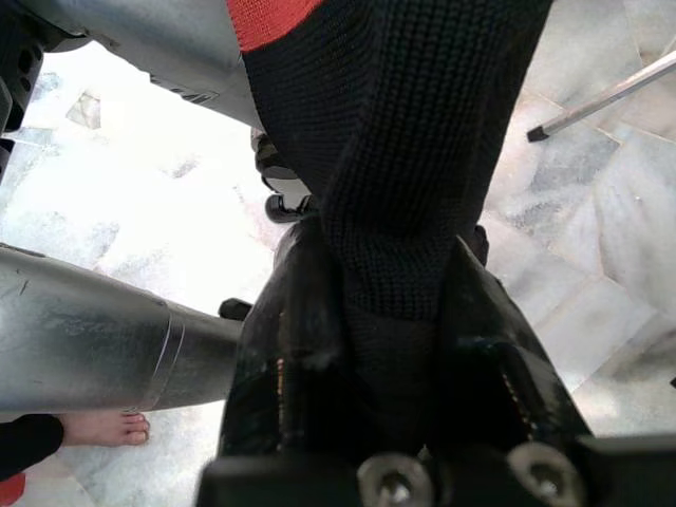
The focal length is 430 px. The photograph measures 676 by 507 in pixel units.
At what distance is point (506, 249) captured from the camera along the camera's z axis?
32.94 inches

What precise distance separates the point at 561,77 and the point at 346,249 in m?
1.020

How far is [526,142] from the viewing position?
87.6 centimetres

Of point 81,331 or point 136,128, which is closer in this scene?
point 81,331

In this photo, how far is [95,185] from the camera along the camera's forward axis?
1.024 m

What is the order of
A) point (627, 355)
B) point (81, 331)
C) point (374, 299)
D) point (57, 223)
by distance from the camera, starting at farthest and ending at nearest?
point (57, 223) > point (627, 355) > point (81, 331) > point (374, 299)

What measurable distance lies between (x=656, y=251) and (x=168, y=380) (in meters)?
0.887

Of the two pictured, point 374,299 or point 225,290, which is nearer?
point 374,299

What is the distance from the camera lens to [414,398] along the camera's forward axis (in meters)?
0.063

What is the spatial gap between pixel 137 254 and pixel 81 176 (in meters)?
0.258

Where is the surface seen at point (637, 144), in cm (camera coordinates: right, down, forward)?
(59.8, -20.8, 85.1)

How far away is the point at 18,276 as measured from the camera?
0.244m

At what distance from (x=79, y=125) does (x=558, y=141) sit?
111.9 centimetres

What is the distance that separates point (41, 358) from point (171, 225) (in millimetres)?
766

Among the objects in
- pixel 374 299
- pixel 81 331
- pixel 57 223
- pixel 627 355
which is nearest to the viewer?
pixel 374 299

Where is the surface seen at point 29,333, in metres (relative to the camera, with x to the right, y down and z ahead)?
(-0.176, 0.048, 0.242)

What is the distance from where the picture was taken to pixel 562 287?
812 mm

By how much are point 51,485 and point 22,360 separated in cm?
87.0

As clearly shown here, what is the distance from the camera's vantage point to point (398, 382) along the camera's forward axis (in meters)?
0.062

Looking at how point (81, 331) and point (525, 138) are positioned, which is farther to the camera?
point (525, 138)

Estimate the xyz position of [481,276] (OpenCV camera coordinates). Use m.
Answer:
(0.022, 0.004, 0.066)

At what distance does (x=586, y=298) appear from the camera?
804 millimetres

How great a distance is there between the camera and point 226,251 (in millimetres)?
940
